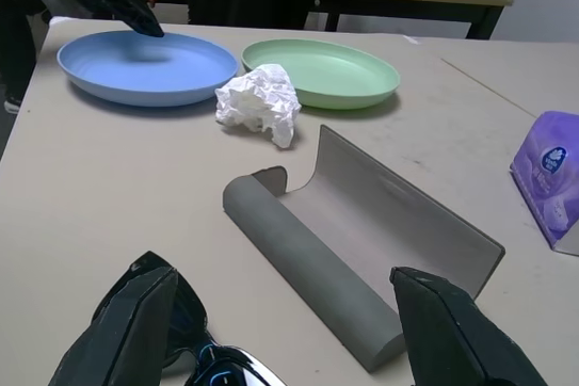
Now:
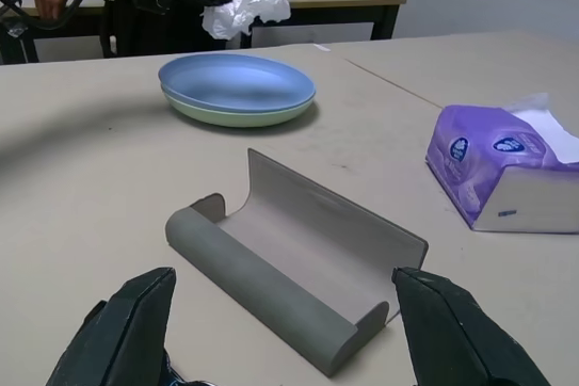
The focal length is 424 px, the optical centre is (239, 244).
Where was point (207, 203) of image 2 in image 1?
[269, 174]
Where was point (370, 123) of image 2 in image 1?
[453, 122]
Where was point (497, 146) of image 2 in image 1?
out of view
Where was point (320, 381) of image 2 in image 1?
[359, 374]
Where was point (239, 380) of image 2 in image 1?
[276, 355]
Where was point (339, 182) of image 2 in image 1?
[410, 178]
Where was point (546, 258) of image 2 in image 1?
out of view
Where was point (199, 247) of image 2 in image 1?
[255, 217]
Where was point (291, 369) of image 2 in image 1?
[330, 356]
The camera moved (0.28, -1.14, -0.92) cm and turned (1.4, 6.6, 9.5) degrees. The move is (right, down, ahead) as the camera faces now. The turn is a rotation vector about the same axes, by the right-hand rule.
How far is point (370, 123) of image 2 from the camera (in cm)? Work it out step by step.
Match in image 1: (453, 122)
Lens distortion: small
Corrected for the turn = (453, 122) rotated by (-1.4, -6.6, -9.5) degrees = (373, 111)
Shift in y = 111 - 123 = -12 px
Pixels from centre = 111 - 244 = -133 px
Depth = (focal length × move down - pixels from centre × move ahead) / shift = (424 × (-1.14) - (-133) × (-0.92)) / (-12) = (-483.36 - 122.36) / (-12) = -605.72 / (-12) = 50.5 cm
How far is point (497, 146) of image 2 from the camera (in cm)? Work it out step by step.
Match in image 1: out of view, so can't triangulate
Depth by eye ≈ 32.7 cm
